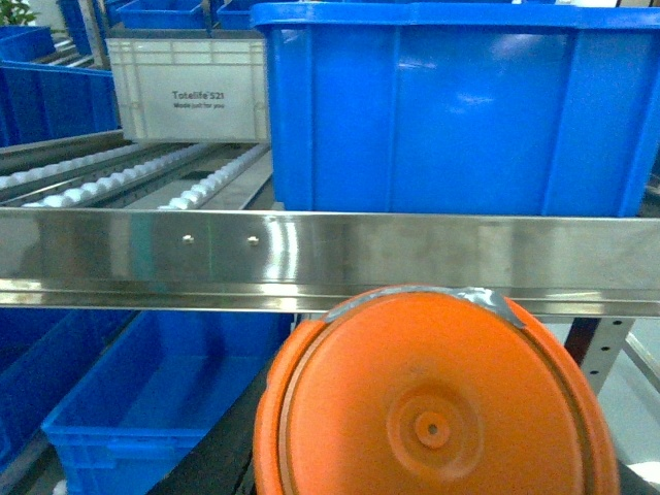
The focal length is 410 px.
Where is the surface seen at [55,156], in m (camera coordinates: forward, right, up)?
(0.791, -0.545, 0.197)

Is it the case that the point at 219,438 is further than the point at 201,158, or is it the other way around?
the point at 201,158

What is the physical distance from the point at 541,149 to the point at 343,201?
166mm

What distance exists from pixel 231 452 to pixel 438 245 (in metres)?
0.309

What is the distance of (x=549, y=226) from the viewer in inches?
13.58

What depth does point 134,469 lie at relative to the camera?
647mm

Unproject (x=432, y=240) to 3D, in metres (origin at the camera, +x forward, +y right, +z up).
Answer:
(0.351, 0.080, 0.015)

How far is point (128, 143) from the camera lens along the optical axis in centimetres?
101.9

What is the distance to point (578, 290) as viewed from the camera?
0.373m

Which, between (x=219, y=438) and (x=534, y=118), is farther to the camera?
(x=534, y=118)

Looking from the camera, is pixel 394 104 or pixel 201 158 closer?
pixel 394 104

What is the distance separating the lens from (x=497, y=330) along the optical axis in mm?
69

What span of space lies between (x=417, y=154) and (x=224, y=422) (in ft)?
0.986

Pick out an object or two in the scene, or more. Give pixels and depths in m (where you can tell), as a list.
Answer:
- empty-looking crate [145, 414]
- orange cap [433, 396]: 0.070 m

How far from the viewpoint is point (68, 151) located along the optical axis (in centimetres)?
82.6

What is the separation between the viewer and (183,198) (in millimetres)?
485

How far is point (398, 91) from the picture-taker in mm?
317

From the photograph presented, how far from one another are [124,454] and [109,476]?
2.70 inches
